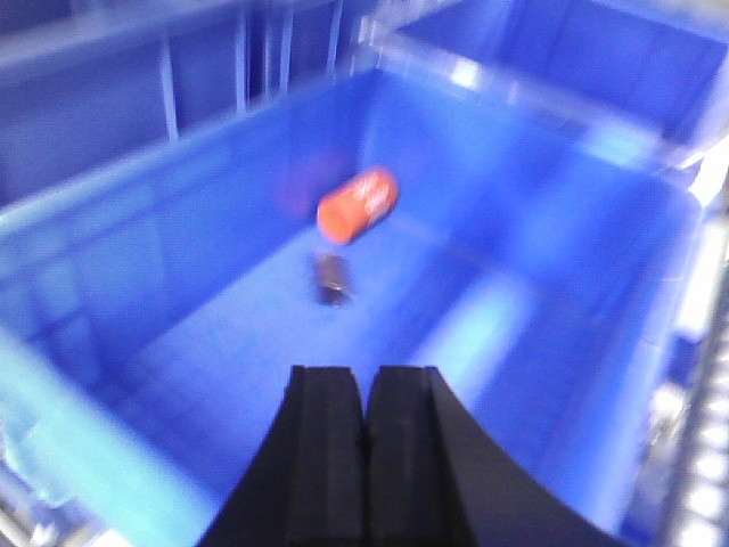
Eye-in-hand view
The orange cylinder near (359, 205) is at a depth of 558 millimeters.
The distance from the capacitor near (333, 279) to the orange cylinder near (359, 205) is 85 millimeters.
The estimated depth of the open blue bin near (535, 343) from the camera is 511 millimeters.
